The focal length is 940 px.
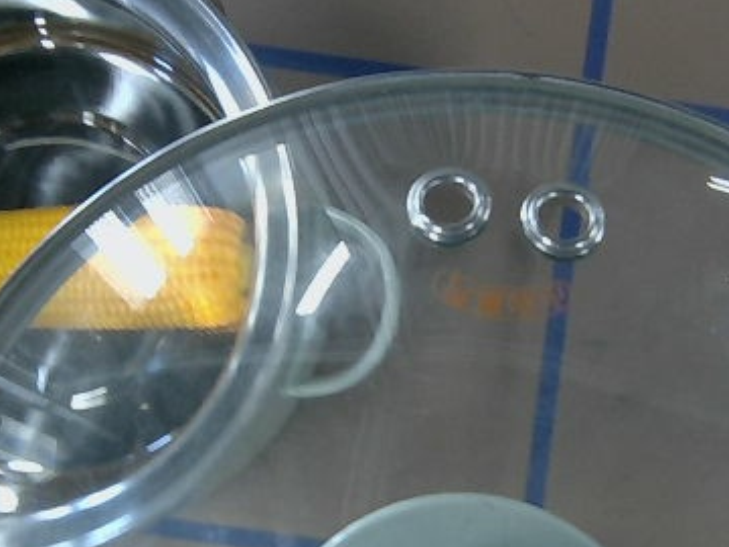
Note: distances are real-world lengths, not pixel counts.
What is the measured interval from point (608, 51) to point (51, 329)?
13.62 inches

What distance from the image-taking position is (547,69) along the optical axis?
0.47 metres

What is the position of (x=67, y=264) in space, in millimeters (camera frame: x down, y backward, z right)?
(-2, -213, -67)

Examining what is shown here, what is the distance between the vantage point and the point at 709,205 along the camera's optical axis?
0.680 feet

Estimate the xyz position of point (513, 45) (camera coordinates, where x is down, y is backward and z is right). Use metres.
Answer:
(-0.113, -0.475, 0.074)

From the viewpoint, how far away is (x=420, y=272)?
22.6 cm

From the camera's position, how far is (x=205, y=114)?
0.41m

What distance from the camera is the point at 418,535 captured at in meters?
0.15

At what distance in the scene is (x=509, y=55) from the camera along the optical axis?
1.559ft

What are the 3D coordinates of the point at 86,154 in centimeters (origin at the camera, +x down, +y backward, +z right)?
(-5.4, -44.0, -12.8)

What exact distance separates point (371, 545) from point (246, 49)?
0.751 feet

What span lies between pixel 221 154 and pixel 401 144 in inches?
1.60

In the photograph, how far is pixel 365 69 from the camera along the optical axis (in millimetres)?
477

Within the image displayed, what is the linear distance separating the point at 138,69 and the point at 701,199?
277mm

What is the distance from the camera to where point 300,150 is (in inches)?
8.50

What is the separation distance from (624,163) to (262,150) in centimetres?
8.1

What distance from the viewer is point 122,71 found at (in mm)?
417
